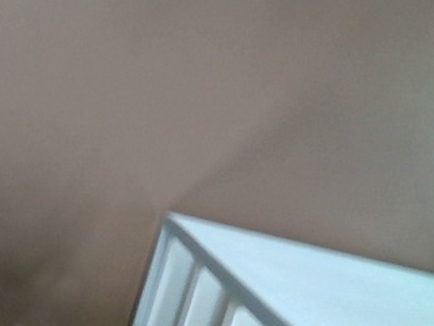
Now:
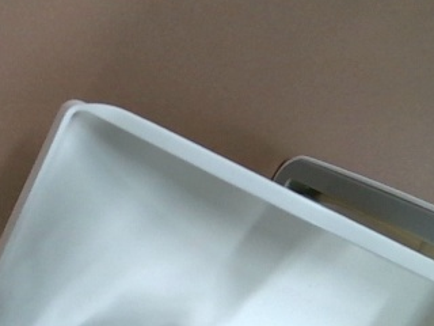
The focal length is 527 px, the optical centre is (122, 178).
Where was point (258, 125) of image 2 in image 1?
[139, 198]
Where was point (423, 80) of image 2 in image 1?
[240, 149]
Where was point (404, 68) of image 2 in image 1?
[224, 146]
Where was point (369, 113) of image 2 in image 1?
[209, 176]
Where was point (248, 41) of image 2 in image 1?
[120, 156]
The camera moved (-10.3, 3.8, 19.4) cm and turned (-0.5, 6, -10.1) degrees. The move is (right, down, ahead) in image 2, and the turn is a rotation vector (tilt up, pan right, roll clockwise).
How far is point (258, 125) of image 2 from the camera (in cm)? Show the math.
Match in image 1: (139, 198)
Lens distortion: small
Without the rotation = (139, 198) rotated by (0.5, -6, 10.1) degrees = (81, 191)
Disparity in x = 81 − 258 = -177 px
Pixels from centre = 81 − 122 = -41 px
Depth = (focal length × move right − pixels from centre × move ahead) / disparity = (527 × (-10.3) − (-41) × 19.4) / (-177) = (-5428.1 − (-795.4)) / (-177) = -4632.7 / (-177) = 26.2 cm
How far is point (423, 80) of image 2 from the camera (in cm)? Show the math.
Match in image 1: (240, 149)
Lens distortion: small
Without the rotation = (240, 149) rotated by (0.5, -6, 10.1) degrees = (187, 161)
Disparity in x = 187 − 423 = -236 px
Pixels from centre = 187 − 122 = 65 px
Depth = (focal length × move right − pixels from centre × move ahead) / disparity = (527 × (-10.3) − 65 × 19.4) / (-236) = (-5428.1 − 1261) / (-236) = -6689.1 / (-236) = 28.3 cm
